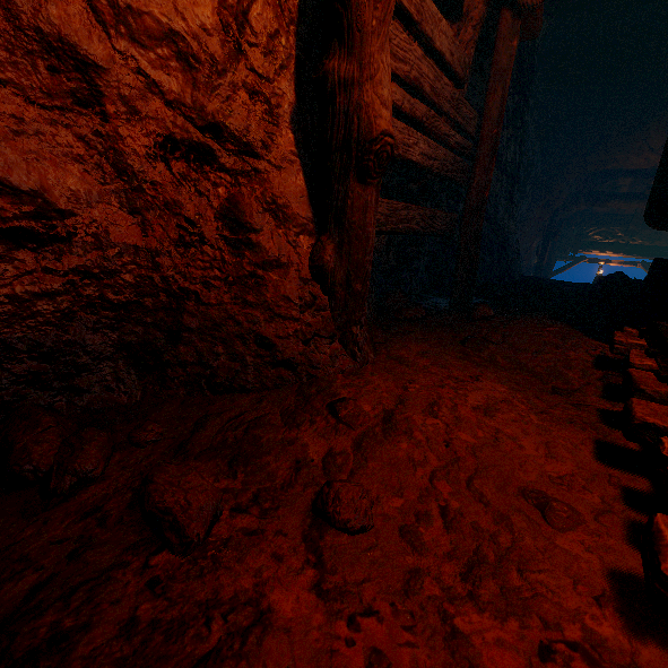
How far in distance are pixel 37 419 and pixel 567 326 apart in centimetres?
365

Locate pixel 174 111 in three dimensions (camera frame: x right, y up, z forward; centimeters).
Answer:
(-68, 95, 153)

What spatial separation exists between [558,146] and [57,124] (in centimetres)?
1115

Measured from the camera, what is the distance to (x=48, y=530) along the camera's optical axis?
0.97 meters

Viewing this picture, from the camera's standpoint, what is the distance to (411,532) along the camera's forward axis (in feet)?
3.46

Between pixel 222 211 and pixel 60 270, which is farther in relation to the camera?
pixel 222 211

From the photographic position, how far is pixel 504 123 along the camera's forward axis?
229 inches

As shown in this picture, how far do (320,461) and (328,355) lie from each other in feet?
2.25

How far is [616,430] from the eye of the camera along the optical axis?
1720 mm

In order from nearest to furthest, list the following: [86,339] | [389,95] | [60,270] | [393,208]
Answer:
[60,270]
[86,339]
[389,95]
[393,208]

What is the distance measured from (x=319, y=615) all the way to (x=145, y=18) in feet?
6.59

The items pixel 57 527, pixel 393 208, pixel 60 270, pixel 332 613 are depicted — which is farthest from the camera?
pixel 393 208

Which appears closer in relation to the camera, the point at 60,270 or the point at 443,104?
the point at 60,270

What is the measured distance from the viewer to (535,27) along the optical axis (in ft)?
11.2

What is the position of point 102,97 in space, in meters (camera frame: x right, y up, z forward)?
(-0.90, 0.91, 1.38)

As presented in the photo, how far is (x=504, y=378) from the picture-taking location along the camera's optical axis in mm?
2366

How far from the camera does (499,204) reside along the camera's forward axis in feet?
21.5

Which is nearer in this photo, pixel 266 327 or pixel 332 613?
pixel 332 613

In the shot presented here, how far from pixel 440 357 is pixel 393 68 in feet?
6.21

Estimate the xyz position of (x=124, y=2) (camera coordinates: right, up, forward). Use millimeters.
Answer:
(-773, 1224, 1320)

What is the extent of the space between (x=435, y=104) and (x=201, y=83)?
2.17m

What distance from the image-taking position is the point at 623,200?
391 inches

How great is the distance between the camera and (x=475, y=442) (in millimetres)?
1480
